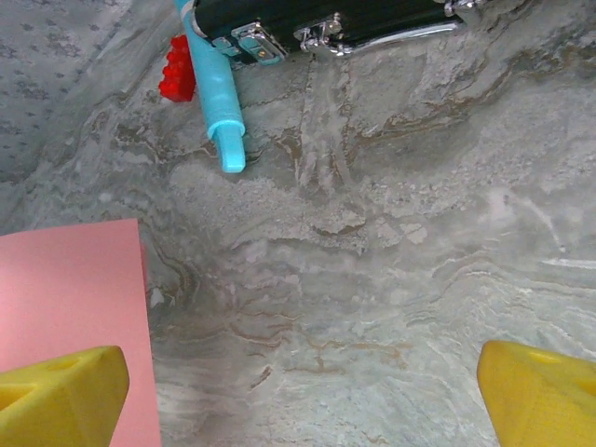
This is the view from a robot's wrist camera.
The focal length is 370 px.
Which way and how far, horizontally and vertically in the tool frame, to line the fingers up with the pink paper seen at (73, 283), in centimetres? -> 13.6 cm to the left and 5.2 cm down
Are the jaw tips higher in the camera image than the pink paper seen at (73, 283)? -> no
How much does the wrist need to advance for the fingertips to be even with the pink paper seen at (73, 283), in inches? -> 4.4 in
